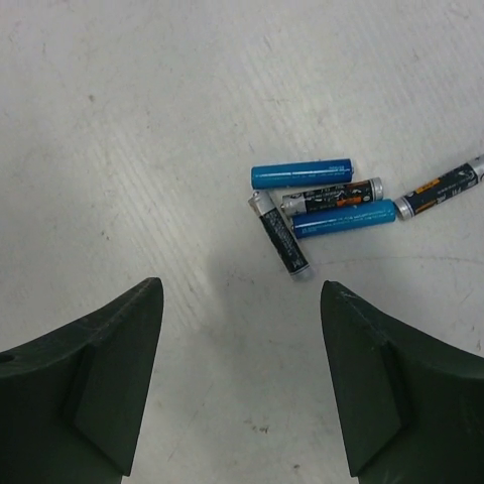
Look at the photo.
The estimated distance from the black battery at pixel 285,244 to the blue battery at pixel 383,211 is 4.3 cm.
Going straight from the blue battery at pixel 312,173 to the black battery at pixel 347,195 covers 1.7 cm.
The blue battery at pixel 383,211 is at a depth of 16.5 cm.
